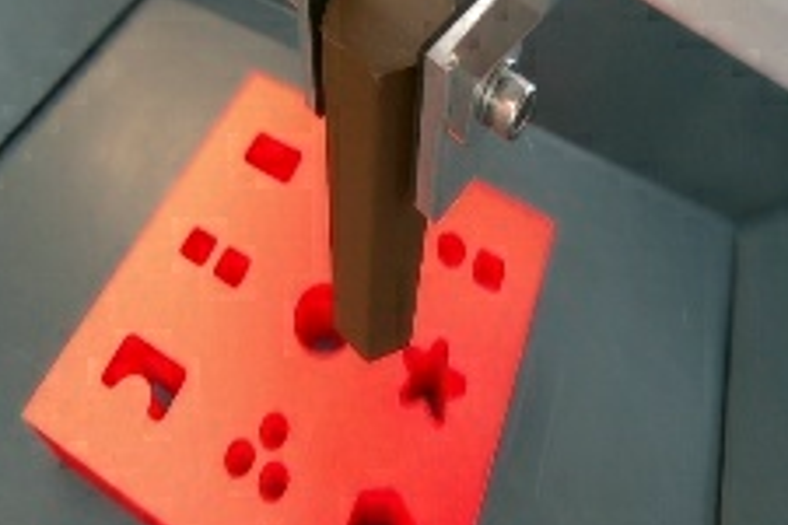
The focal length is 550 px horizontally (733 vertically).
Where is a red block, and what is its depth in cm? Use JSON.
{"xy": [211, 386], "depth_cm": 29.6}
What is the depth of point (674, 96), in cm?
40.0
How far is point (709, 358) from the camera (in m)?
0.38
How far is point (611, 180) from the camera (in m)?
0.44
